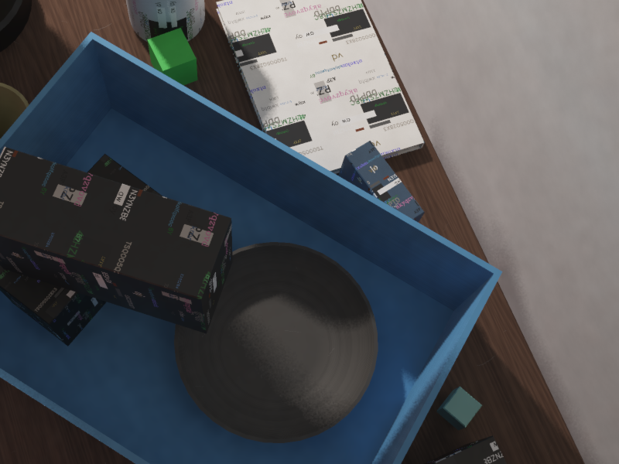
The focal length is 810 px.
Which sits in front relative to the camera, the book at (319, 77) or the box at (112, 240)?
=> The box.
How far back from the lens is the bowl at (281, 346)?
=> 27.6 inches.
In this picture, how far from the camera is the block at (459, 408)?
=> 26.8 inches.
Determine the distance from the box at (112, 240) to the bowl at (281, 346).
=> 8.5 inches.
Checking: how far is the book at (319, 77) from the block at (459, 408)?
=> 13.3 inches.
Which is at a greater distance from the camera, the spot at pixel (456, 463) or the spot at pixel (104, 115)?
=> The spot at pixel (104, 115).
the spot at pixel (3, 196) vs the spot at pixel (431, 179), which is further away
=> The spot at pixel (431, 179).
